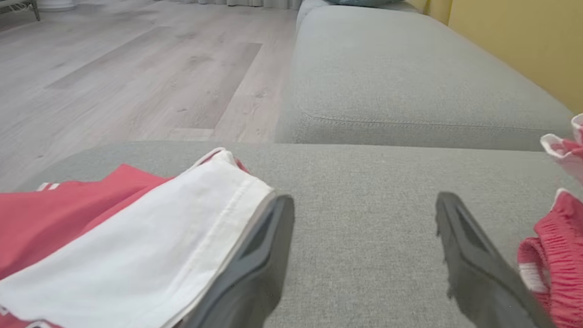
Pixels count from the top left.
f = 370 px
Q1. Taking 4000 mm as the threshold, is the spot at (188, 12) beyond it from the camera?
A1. No.

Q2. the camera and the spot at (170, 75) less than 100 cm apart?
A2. No.

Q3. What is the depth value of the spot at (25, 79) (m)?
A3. 1.715 m.

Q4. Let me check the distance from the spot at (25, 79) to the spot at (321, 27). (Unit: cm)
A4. 132.9 cm.

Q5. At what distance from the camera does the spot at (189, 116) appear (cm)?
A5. 139.9 cm.

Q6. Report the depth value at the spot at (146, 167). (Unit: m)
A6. 0.395 m.

